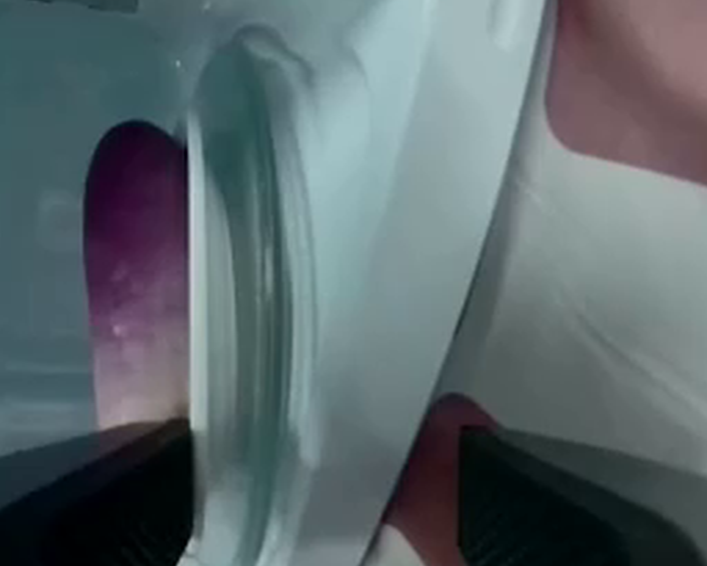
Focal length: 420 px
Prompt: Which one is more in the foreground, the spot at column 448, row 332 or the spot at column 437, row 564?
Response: spot at column 448, row 332

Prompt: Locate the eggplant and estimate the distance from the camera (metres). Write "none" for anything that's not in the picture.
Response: column 133, row 236, 0.13 m

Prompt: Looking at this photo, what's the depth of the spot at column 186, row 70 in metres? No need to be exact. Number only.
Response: 0.25

